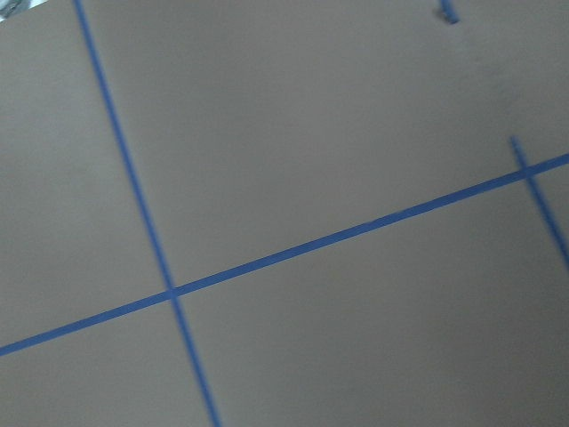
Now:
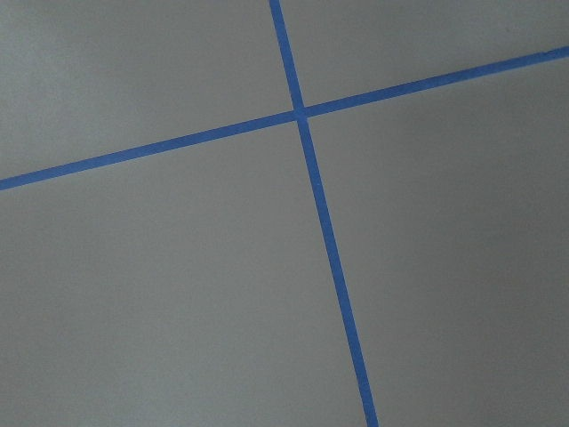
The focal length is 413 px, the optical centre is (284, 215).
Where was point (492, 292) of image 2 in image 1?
out of view
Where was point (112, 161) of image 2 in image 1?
[42, 337]
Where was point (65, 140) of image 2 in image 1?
[7, 322]
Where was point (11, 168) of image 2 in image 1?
out of view
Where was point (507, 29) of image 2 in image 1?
[351, 197]
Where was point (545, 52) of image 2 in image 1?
[386, 213]
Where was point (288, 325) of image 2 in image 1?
out of view
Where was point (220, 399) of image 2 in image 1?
out of view
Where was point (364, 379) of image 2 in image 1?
out of view
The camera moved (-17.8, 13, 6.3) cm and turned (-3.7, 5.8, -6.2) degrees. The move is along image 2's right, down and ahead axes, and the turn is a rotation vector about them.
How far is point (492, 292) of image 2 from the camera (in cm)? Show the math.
In image 1: out of view, so can't triangulate
Depth by eye ≈ 37.8 cm
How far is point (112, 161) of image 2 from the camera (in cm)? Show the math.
In image 1: (42, 337)
Lens distortion: small
With the camera's turn undone = (42, 337) rotated by (3.7, -5.8, 6.2) degrees = (-25, 286)
Parallax in x = -25 - 112 = -137 px
Pixels from centre = -25 - 284 = -309 px
Depth = (focal length · move right - pixels from centre · move ahead) / parallax = (413 · (-17.8) - (-309) · 6.3) / (-137) = (-7351.4 - (-1946.7)) / (-137) = -5404.7 / (-137) = 39.5 cm
